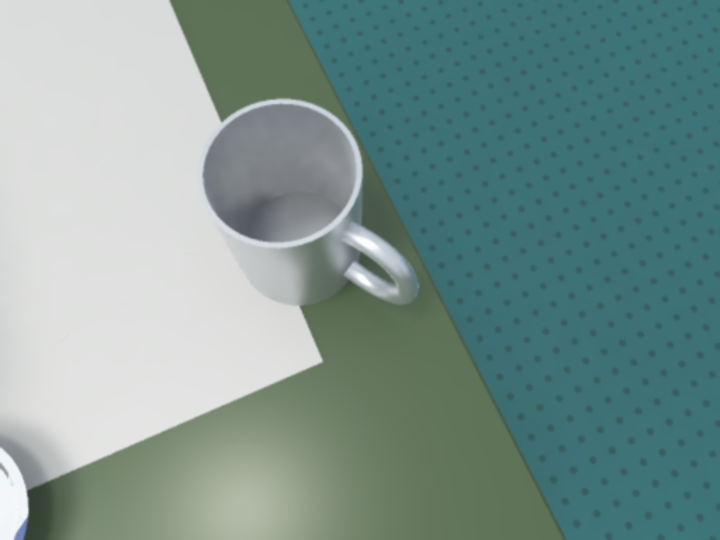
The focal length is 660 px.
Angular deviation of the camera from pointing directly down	18°
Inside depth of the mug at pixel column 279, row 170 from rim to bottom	4 inches
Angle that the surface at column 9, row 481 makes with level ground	46°
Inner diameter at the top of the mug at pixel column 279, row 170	3 inches
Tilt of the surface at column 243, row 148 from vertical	0°
